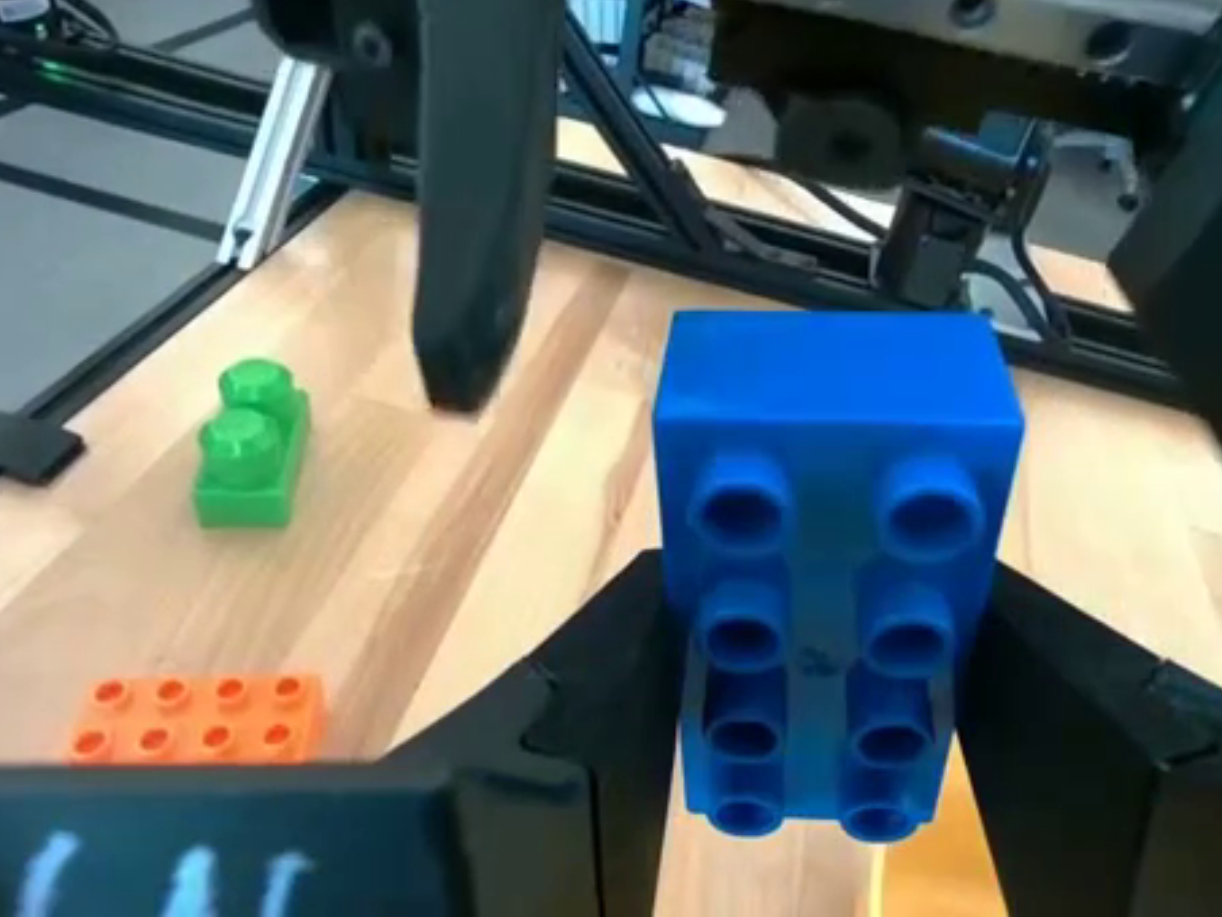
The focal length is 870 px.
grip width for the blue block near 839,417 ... 0.032 metres.
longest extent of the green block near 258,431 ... 0.063 metres.
